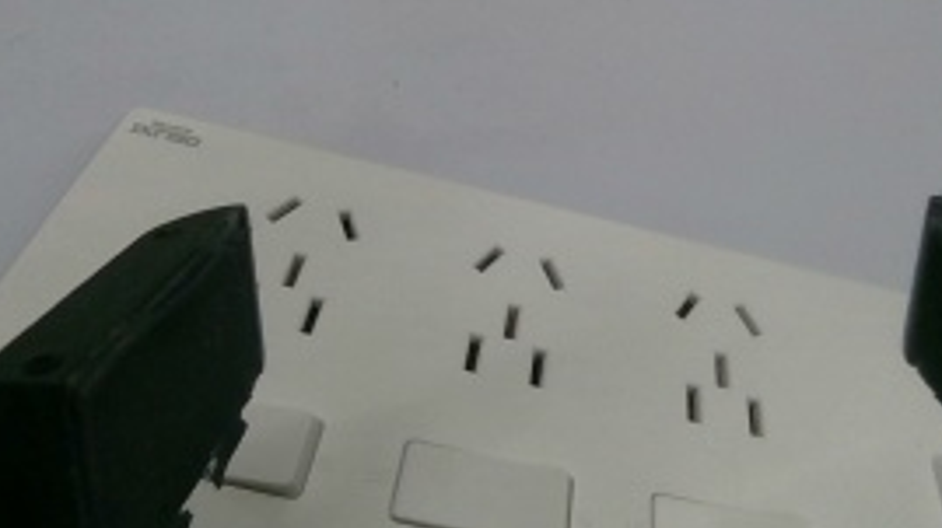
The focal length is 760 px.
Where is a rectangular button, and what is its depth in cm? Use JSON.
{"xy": [481, 498], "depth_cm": 12.7}
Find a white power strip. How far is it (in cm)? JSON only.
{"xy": [593, 414], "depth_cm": 14.2}
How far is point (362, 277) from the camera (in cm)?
15.2
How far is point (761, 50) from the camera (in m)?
0.29
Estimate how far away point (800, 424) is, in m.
0.15
